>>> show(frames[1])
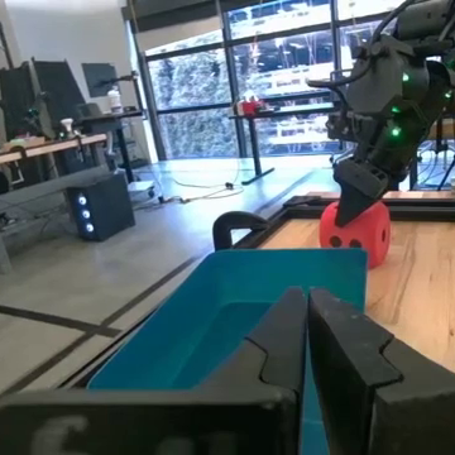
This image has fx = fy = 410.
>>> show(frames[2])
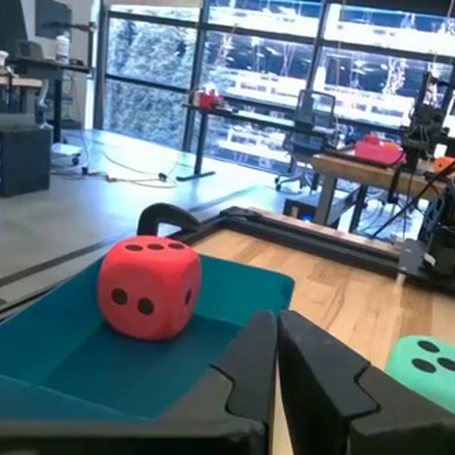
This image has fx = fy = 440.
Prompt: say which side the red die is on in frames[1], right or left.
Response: Right.

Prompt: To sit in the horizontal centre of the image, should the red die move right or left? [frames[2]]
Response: Right.

